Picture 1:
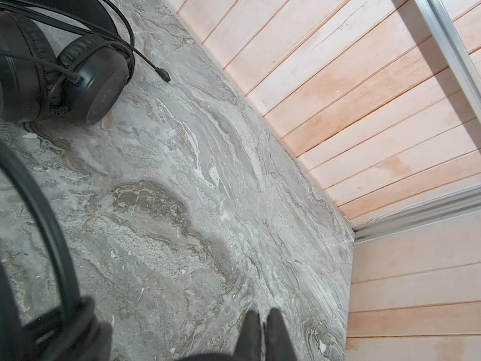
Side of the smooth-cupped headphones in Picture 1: left.
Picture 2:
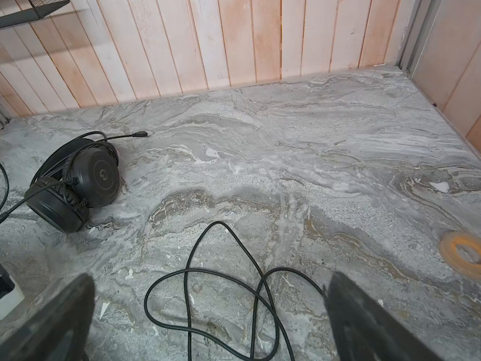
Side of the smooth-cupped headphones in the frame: left.
